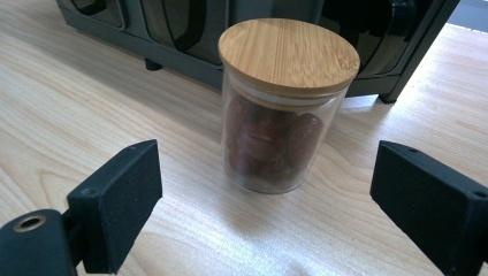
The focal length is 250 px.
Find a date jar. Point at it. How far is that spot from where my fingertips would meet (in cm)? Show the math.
Where the fingertips would meet: pixel (263, 152), depth ≈ 11.2 cm
Date jar: pixel (290, 61), depth ≈ 10.2 cm
Ahead = object depth - fingertip depth = 10.2 - 11.2 = -1.0 cm
Right of the fingertips ≈ 1.0 cm
Down from the fingertips ≈ -3.8 cm
Straight-line distance = √(ahead² + right² + down²) = √((-1.0)² + 1.0² + (-3.8)²) = 4.1 cm
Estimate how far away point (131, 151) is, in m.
0.080
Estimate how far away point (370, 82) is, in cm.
19.2
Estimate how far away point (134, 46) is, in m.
0.221
